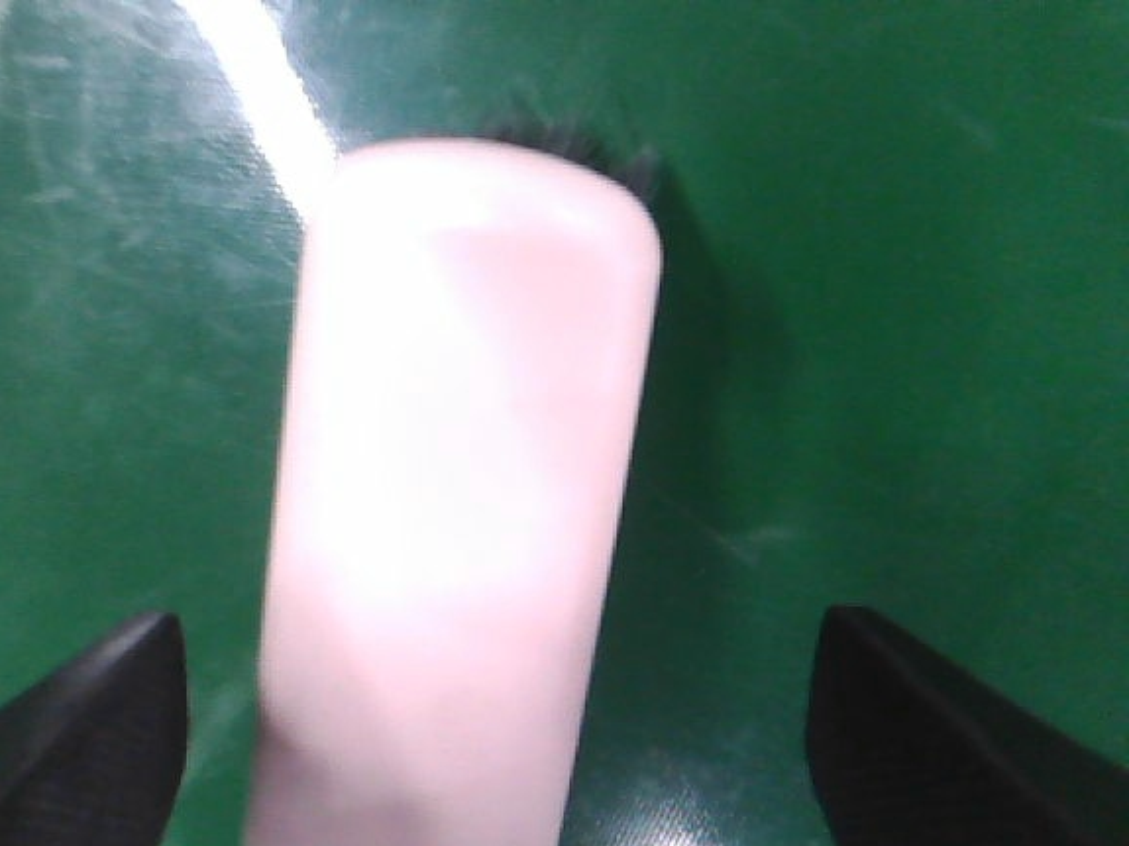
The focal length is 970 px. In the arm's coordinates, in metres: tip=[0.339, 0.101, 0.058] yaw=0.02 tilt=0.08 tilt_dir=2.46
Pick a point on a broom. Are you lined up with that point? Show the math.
Broom: pixel (452, 552)
Where the gripper would land: (500, 685)
Gap right in the picture ≈ -0.006 m
Gap up in the picture ≈ 0.022 m
Picture right, in the arm's axes = (cos(yaw), sin(yaw)) = (cos(0.02), sin(0.02)) = (1.000, 0.020)
Picture up, in the arm's axes = (-sin(yaw), cos(yaw)) = (-0.020, 1.000)
Move = gap right × picture right + gap up × picture up = -0.006 × (1.000, 0.020) + 0.022 × (-0.020, 1.000) = (-0.006, 0.022) m
Target = tip + move = (0.339, 0.101) + (-0.006, 0.022) = (0.333, 0.123) m
Length of the move = √((-0.006)² + 0.022²) = 0.023 m
Lined up (within 0.02 m)? 0.023 ≥ 0.02, so no
